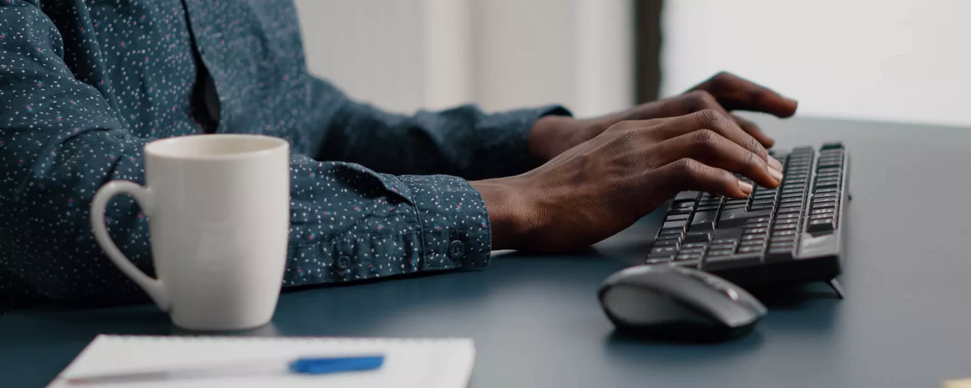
- Can you tell how far the blue pen at (336, 364) is from the camera? No need to be exact.
- 77 cm
- In terms of distance to the camera, which is greater: the white ceramic mug at (210, 228) or the shirt cuff at (449, 222)?
- the shirt cuff
- What's the distance to the wireless mouse at (679, 304) from the camera position? No need to be exact.
- 81 cm
- Camera distance of the spot at (14, 89)? No need to be exact.
- 92 cm
- Tell me if the black keyboard at (765, 224) is beyond 40 cm from the camera. Reply YES or NO.
- YES
- Distance of the spot at (50, 147) from the lens? No need to be exact.
- 90 cm
